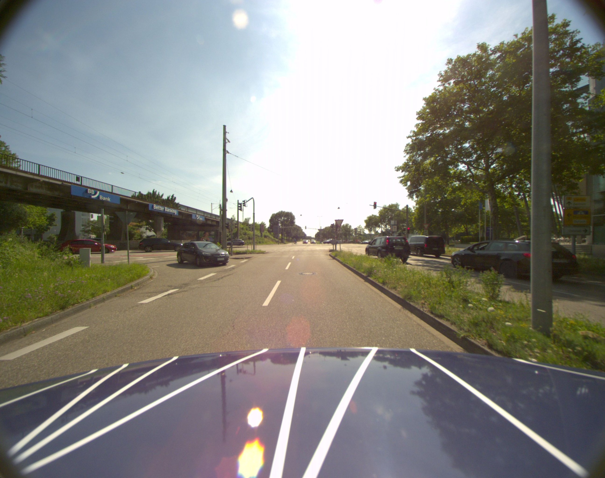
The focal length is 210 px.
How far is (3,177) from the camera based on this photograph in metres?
15.7

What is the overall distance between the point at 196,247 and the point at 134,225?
49.4 metres

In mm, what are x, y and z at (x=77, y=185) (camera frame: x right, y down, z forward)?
(-22197, -5433, 20807)

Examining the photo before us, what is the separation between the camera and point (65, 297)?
16.3ft

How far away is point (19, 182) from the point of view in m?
16.6

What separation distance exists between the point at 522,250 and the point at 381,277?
5.55 m

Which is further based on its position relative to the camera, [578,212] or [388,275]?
[578,212]

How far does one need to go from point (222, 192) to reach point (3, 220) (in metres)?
41.0

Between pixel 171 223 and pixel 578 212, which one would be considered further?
pixel 171 223

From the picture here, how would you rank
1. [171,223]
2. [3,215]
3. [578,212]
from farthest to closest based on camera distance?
[171,223] > [3,215] > [578,212]

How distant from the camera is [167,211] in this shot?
106ft

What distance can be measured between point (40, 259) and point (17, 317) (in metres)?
11.5

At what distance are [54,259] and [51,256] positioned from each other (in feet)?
2.11

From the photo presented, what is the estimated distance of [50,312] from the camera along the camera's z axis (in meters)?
4.50

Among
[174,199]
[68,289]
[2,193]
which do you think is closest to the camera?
[68,289]

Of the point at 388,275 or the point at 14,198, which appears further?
the point at 14,198

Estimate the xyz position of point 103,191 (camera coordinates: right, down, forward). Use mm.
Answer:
(-21995, -5506, 23408)

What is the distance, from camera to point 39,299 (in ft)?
16.0

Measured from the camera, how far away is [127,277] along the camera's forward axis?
8189 millimetres

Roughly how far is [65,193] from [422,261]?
31.6 metres

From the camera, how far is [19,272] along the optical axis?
7482mm

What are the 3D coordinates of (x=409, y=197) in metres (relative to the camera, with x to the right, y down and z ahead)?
(10.33, -4.33, 20.75)

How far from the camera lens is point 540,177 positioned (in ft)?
8.57
